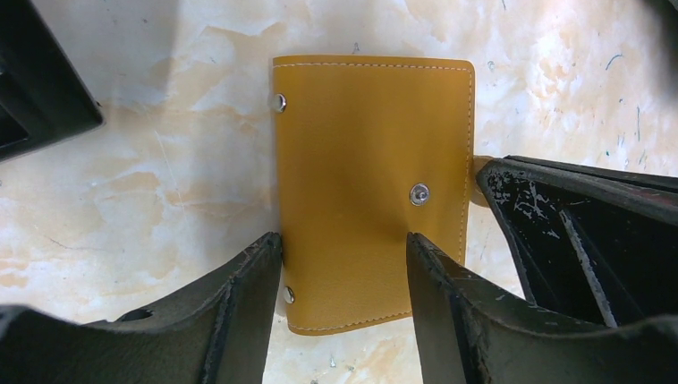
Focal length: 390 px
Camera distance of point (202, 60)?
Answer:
13.2 cm
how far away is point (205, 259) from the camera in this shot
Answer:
14.2 cm
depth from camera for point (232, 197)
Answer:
14.3 cm
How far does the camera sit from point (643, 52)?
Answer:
25.4 cm
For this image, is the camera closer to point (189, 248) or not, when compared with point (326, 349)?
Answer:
yes
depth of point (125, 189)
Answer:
12.7 cm
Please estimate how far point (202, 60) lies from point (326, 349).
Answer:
12.9 cm
